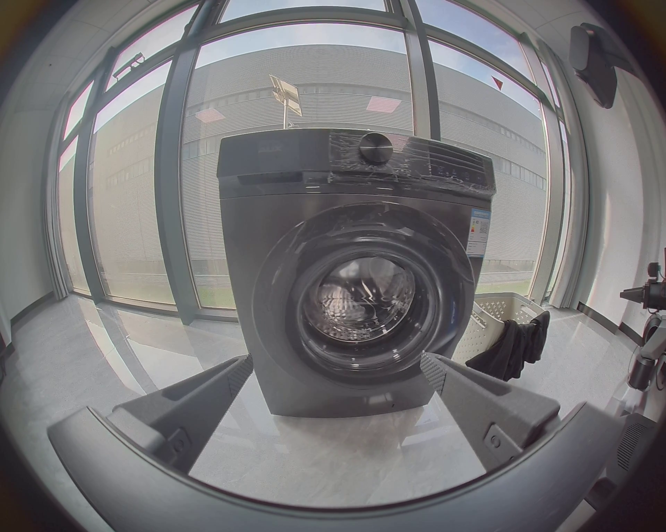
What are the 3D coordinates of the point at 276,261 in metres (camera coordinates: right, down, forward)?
(-0.096, -0.008, 0.299)

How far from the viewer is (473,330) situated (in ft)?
2.00

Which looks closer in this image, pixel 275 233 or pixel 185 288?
pixel 275 233

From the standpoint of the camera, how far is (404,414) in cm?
51.4

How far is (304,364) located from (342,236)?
0.983 feet

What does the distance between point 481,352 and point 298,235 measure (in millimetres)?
777

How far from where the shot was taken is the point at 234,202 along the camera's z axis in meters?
0.30

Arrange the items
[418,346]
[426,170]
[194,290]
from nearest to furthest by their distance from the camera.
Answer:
[426,170]
[418,346]
[194,290]

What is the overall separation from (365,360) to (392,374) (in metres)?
0.08

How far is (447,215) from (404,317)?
27.0 centimetres

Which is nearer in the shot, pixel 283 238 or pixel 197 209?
pixel 283 238

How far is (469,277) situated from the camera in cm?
30.6

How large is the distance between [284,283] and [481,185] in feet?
1.46

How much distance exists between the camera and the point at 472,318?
61.7 centimetres

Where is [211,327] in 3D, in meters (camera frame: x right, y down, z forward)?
(-0.771, 0.390, 0.983)

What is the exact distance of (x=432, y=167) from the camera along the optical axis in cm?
28.0

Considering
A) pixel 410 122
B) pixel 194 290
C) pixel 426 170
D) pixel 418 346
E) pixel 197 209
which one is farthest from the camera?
pixel 194 290

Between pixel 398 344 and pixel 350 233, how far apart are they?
323 millimetres

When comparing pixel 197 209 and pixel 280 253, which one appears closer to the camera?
pixel 280 253

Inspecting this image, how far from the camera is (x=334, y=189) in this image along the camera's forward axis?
0.29 metres

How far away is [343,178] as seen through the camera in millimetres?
284

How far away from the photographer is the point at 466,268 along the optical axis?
0.986ft

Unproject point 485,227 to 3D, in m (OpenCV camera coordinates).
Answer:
(0.343, -0.088, 0.324)
